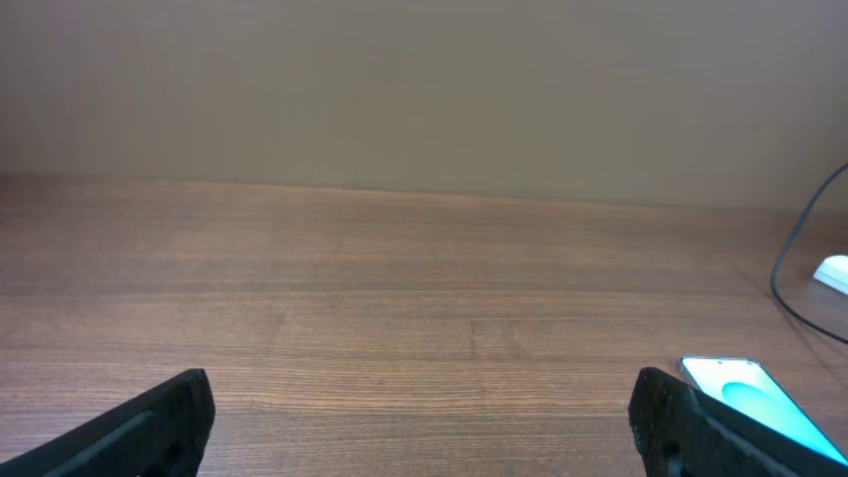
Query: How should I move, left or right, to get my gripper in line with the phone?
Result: Right.
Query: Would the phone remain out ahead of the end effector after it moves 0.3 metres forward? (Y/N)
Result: N.
